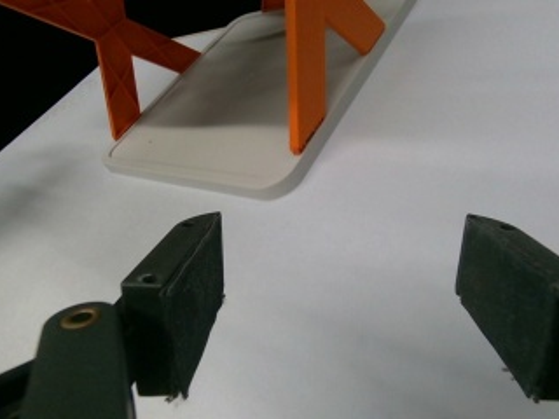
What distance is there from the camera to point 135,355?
0.071 metres

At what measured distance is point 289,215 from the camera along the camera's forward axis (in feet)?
0.756

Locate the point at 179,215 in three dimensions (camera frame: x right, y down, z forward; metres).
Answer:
(-0.073, 0.004, 0.283)

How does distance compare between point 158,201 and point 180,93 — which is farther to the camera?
point 180,93

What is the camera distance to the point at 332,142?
0.257 meters

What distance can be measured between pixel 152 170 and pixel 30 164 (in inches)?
11.19

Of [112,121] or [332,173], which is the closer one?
[332,173]

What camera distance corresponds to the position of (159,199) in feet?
1.013

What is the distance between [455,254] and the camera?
167 millimetres

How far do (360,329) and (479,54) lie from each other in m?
0.203

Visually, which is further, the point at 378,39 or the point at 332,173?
the point at 378,39

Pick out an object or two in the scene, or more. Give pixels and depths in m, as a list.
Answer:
- base plate (222,131): 0.313 m

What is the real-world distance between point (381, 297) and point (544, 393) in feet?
0.337

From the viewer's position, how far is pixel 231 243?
23.8 cm

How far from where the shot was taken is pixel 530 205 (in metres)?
0.165

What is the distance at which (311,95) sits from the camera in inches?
9.45

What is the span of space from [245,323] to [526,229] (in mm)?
139

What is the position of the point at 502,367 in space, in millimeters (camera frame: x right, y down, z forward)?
(80, 57, 130)
